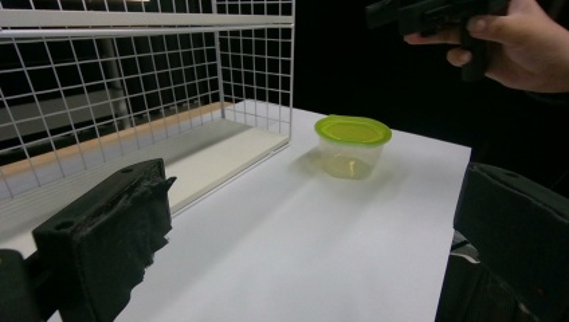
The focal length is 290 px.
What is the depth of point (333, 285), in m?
0.246
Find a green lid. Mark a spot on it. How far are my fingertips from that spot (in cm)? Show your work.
Where the fingertips would meet: at (309, 180), depth ≈ 11.4 cm
Green lid: at (350, 130), depth ≈ 42.1 cm
Ahead = object depth - fingertip depth = 42.1 - 11.4 = 30.7 cm
Right of the fingertips ≈ 8.6 cm
Down from the fingertips ≈ -5.2 cm
Distance = √(ahead² + right² + down²) = √(30.7² + 8.6² + (-5.2)²) = 32.3 cm
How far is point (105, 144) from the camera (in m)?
0.470
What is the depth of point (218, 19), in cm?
30.2
